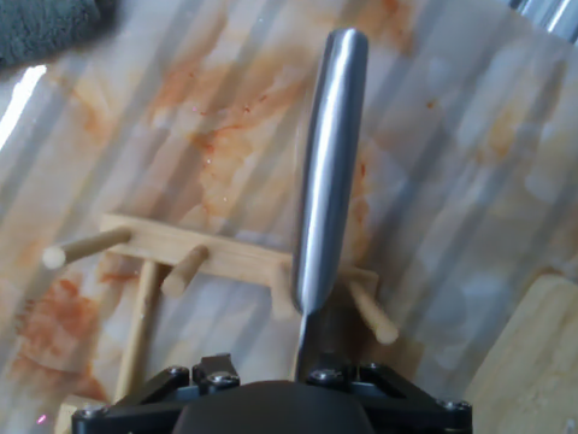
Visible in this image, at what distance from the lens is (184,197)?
313 mm

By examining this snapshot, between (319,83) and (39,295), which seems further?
(39,295)

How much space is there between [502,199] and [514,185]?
11 mm

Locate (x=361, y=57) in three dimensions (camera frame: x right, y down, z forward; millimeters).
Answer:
(30, -65, 222)

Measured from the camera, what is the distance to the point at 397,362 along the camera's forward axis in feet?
1.060

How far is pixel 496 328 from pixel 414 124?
0.129 meters

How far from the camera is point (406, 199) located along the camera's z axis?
0.316 m

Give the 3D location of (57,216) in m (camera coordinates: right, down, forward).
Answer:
(-0.133, 0.000, 0.312)

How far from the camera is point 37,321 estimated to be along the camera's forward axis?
1.038ft

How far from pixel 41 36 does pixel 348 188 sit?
0.626 ft

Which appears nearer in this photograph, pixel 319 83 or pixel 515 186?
pixel 319 83

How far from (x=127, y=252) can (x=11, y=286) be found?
7.4 centimetres

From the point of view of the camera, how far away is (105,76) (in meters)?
0.307

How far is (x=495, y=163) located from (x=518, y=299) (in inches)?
3.18

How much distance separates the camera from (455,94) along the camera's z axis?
312 millimetres

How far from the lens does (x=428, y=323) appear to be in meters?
0.322

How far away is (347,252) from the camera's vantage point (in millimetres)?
318

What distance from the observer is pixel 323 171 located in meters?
0.217

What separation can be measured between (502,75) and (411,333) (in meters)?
0.157

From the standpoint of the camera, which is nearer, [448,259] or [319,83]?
[319,83]

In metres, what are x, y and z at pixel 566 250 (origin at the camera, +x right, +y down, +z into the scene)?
(0.161, 0.019, 0.320)
